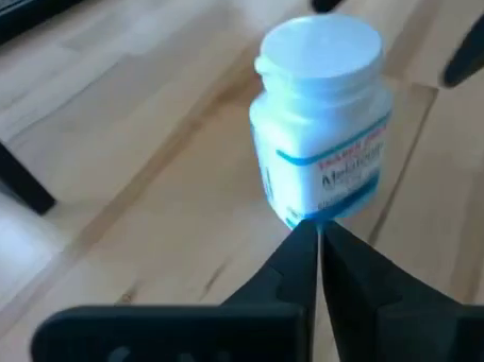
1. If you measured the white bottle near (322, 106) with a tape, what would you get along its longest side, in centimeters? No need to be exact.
8 centimeters end to end.
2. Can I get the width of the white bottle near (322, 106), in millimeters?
Roughly 51 millimeters.
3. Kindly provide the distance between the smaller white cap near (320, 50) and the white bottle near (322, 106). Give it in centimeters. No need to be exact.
The distance is about 2 centimeters.
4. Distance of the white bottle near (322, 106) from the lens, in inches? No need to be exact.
4 inches or so.
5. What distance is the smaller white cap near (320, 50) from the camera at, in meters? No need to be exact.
The camera is 0.11 meters from the smaller white cap near (320, 50).
